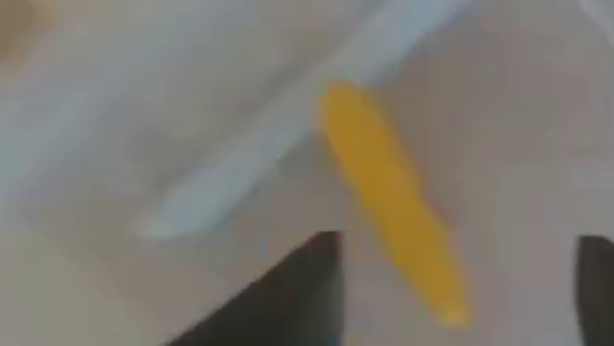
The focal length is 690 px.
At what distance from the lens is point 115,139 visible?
183 millimetres

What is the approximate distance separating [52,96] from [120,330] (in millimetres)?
66

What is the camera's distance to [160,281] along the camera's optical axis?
0.193 m

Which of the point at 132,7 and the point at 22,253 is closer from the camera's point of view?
the point at 132,7

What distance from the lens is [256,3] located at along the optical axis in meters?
0.167

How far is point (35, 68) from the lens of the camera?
0.181 metres

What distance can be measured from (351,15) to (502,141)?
0.157ft

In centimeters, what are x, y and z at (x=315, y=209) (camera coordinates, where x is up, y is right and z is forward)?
(-0.9, 0.3, 18.0)

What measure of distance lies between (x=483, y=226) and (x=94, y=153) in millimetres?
102

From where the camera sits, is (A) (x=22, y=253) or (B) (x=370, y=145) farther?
(A) (x=22, y=253)

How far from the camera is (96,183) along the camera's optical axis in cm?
18.8

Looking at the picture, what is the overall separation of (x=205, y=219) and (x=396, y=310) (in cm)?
5.6

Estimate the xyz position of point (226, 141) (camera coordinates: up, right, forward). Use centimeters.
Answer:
(0.8, -2.0, 17.8)

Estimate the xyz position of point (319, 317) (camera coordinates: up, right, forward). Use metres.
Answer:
(-0.018, 0.002, 0.089)

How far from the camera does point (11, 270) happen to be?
0.654 feet

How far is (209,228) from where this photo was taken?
18.6 cm

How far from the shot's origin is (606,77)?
6.23 inches

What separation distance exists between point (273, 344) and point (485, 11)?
0.113 meters

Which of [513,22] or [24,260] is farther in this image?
[24,260]

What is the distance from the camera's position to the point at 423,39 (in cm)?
16.3
